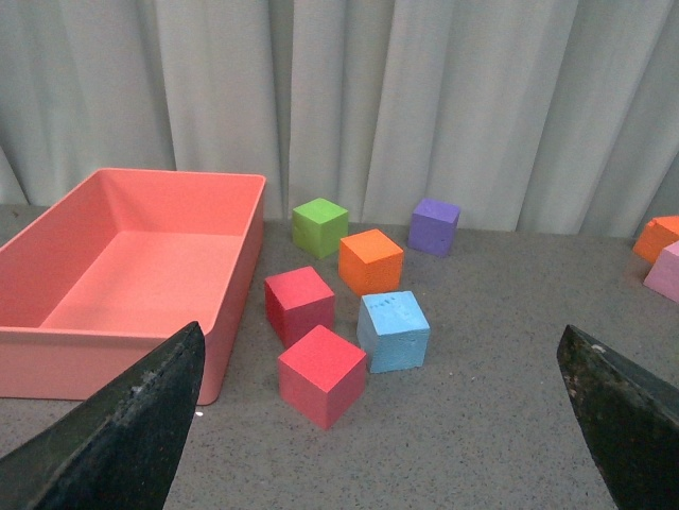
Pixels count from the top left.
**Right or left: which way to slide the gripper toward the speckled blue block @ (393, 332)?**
Right!

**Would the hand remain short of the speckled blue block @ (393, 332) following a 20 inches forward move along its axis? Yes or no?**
No

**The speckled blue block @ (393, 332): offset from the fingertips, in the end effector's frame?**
Right by 1.7 inches, down by 8.0 inches and forward by 9.8 inches

